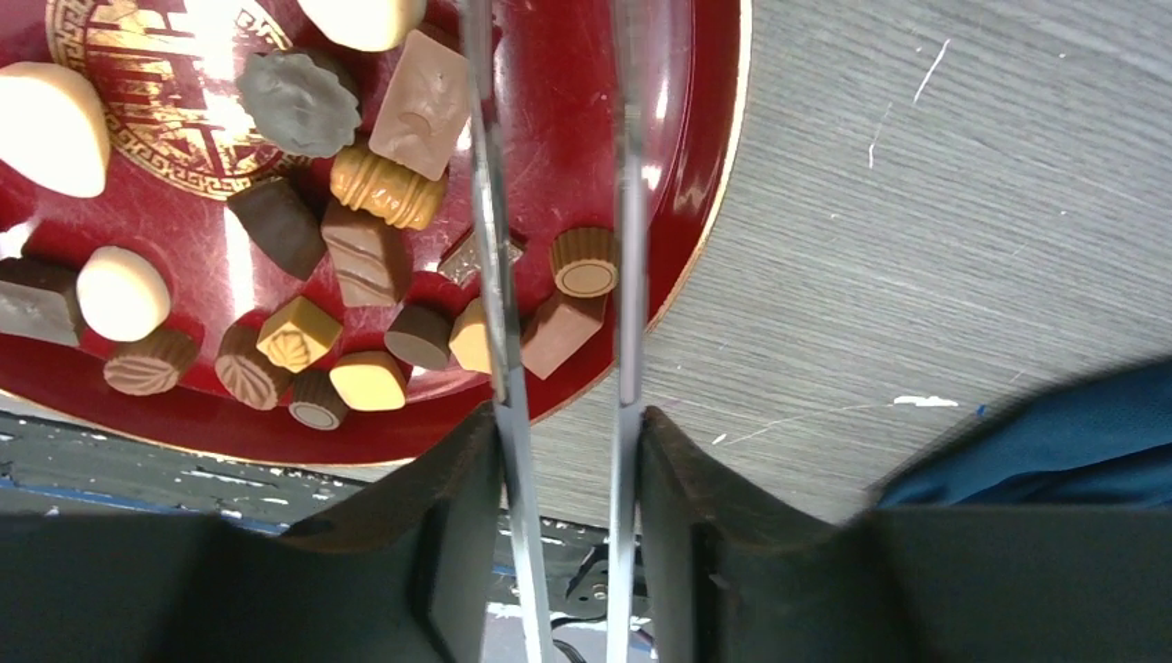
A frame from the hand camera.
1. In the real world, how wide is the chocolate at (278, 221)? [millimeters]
18 mm
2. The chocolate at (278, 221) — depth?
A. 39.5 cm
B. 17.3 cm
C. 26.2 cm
B.
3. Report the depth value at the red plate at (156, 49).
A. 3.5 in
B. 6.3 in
B.
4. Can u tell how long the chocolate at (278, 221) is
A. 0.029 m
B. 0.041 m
A.
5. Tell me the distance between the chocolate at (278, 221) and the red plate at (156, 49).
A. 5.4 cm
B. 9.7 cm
A.
